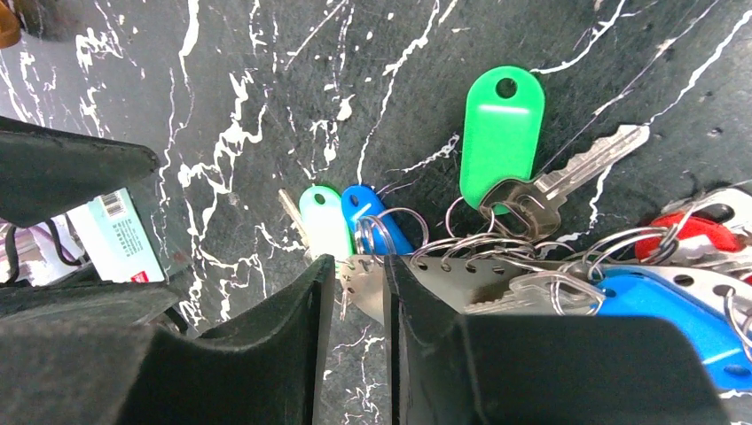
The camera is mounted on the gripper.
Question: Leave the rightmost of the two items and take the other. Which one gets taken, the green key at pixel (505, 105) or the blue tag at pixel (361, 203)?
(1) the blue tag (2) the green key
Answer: (1) the blue tag

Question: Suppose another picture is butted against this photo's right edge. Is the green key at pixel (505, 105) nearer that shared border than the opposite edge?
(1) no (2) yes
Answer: (2) yes

